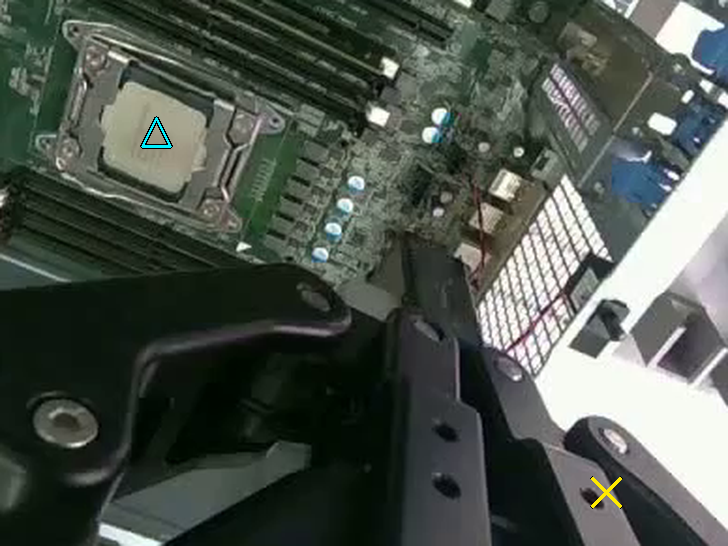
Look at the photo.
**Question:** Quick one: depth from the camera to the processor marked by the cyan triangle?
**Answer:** 34.0 cm

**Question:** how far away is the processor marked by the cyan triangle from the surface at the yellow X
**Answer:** 28.8 cm

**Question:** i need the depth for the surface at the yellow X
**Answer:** 9.8 cm

